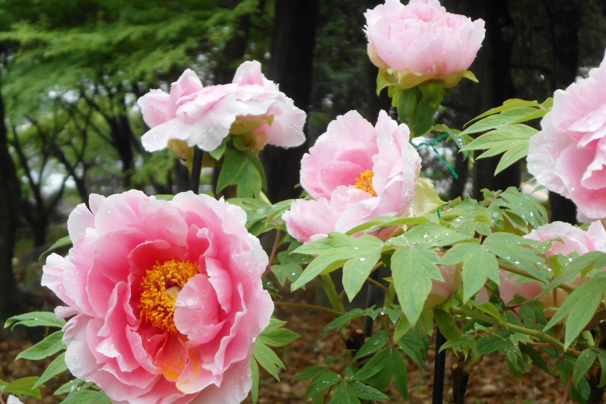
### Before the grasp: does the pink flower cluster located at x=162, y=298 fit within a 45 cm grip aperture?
yes

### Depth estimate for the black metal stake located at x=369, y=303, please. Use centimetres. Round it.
The depth is 108 cm.

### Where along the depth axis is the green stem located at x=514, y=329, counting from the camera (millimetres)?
Maybe 816 mm.

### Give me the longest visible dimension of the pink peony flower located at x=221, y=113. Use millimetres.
Approximately 169 mm.

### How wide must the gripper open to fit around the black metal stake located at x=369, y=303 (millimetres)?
Roughly 9 mm.

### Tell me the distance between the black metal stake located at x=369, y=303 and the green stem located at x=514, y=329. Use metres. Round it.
Estimated: 0.29 m.

